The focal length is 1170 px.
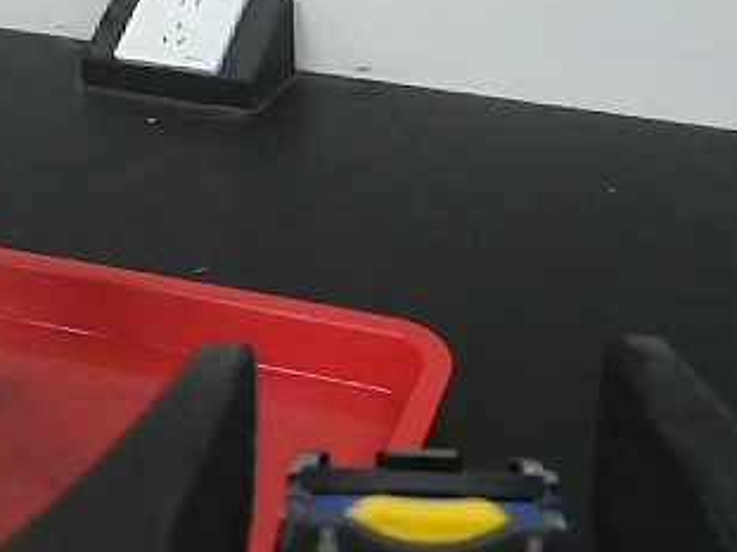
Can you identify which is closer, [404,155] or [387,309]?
[387,309]

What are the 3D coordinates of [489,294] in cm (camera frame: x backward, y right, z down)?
(-68.8, 7.1, 1.1)

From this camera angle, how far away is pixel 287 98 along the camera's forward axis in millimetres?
920

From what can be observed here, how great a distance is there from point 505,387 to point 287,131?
0.332m

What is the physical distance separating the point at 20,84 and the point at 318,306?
0.434m

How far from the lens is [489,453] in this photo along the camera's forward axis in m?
0.572

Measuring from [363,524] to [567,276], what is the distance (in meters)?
0.605

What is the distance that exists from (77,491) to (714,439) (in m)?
0.050

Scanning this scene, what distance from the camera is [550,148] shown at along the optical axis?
33.57 inches

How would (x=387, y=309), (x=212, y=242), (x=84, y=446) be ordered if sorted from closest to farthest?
(x=84, y=446) → (x=387, y=309) → (x=212, y=242)

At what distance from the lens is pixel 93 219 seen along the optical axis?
29.84 inches

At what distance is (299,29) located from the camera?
3.124 feet

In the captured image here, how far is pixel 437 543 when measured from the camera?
115mm

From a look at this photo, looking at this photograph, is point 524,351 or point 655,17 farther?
point 655,17

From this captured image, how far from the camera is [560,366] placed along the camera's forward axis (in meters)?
0.630

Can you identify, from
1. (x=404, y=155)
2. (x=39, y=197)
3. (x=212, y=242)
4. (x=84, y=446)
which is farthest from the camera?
(x=404, y=155)

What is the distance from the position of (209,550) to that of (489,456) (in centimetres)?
48.1

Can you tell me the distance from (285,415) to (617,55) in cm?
43.7

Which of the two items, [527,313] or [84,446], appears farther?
[527,313]

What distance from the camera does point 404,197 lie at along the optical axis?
0.786 metres

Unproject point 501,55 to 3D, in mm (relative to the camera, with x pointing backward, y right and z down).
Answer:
(-910, 105, -174)

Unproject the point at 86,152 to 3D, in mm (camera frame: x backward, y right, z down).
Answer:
(-837, -199, -88)

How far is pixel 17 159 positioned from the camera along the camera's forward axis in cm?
82.6
